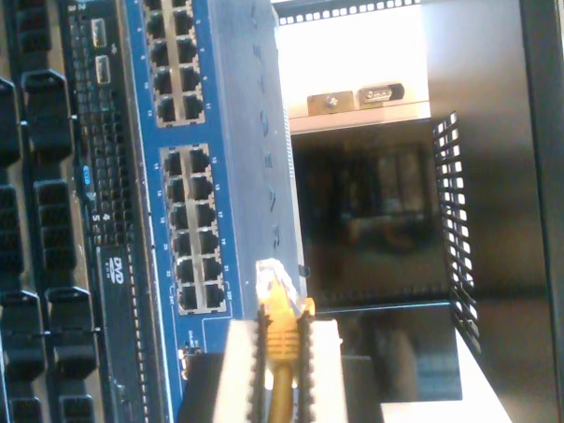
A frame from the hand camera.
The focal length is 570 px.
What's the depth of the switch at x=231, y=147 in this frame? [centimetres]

29.9

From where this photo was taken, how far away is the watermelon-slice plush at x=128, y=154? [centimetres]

no watermelon-slice plush in this image

